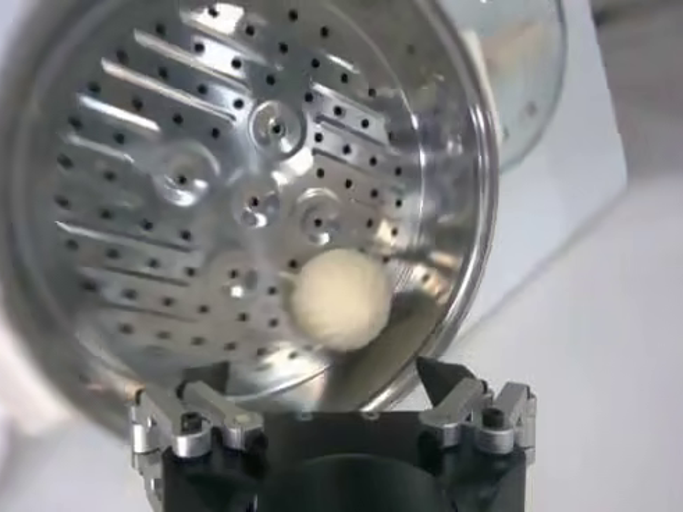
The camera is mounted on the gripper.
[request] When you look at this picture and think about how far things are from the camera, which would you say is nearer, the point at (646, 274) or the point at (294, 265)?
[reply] the point at (294, 265)
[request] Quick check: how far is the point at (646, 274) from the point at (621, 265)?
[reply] approximately 0.036m
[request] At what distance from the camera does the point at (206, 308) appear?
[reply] approximately 0.313m
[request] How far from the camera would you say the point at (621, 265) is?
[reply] approximately 0.631m
